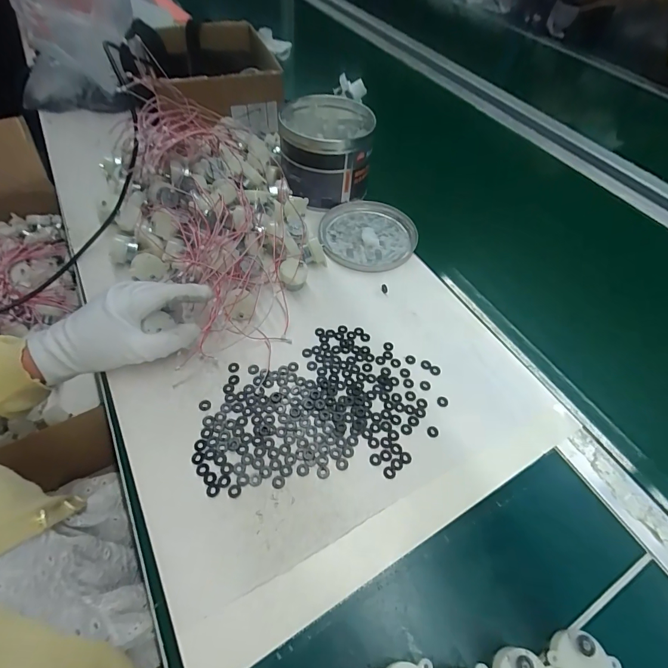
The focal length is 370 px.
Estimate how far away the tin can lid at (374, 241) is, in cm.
50.2
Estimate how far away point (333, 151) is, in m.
0.479
